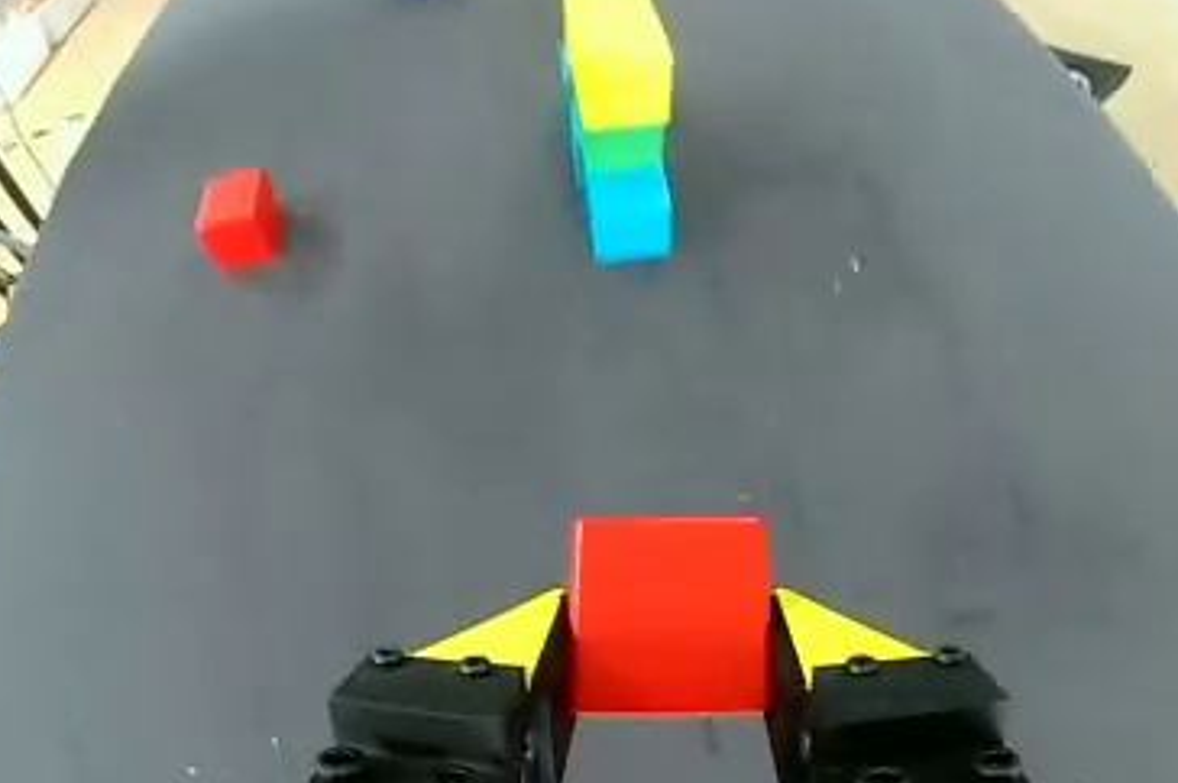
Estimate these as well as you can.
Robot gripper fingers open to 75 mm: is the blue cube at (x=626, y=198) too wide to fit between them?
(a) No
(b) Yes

(a)

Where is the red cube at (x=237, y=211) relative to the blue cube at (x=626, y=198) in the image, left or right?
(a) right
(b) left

(b)

